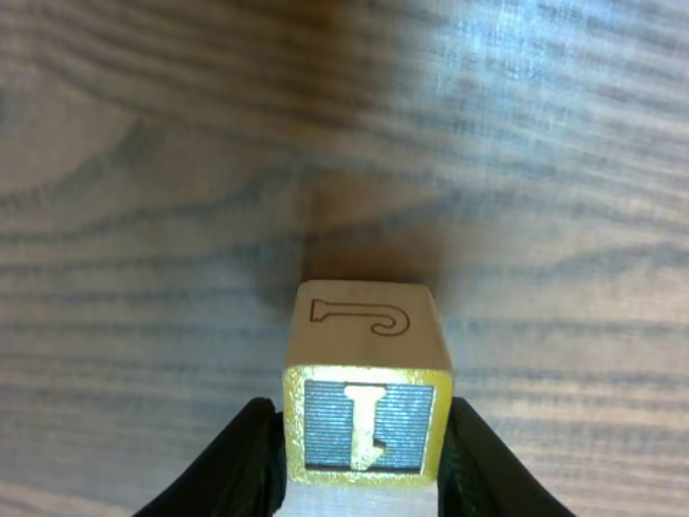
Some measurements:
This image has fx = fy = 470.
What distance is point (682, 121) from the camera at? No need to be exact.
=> 9 cm
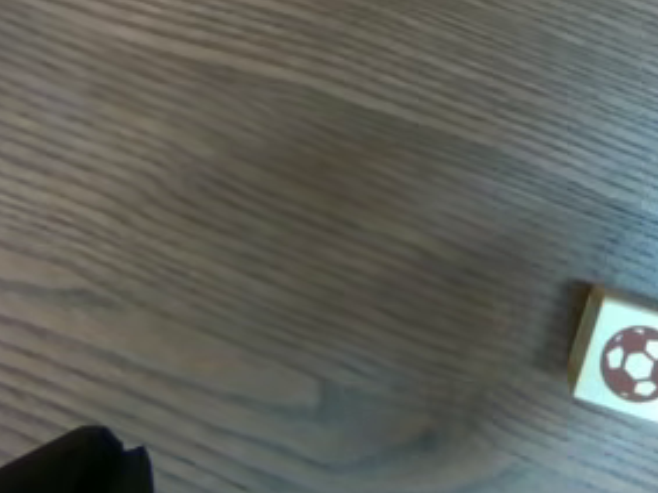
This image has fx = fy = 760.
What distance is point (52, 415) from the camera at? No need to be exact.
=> 28 cm
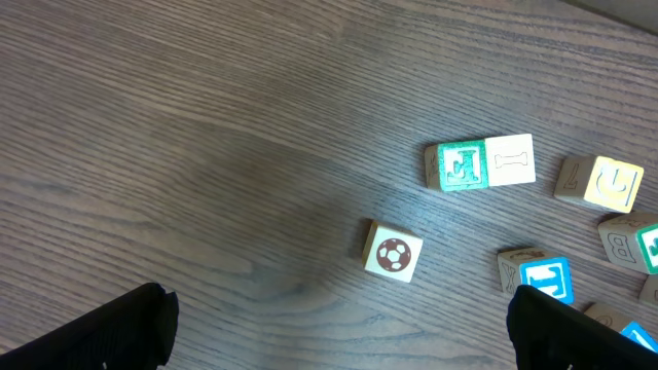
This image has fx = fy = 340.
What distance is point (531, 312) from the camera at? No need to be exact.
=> 8 cm
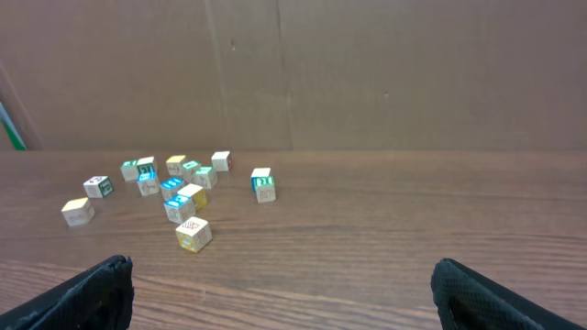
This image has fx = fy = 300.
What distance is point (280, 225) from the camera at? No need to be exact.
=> 42 cm
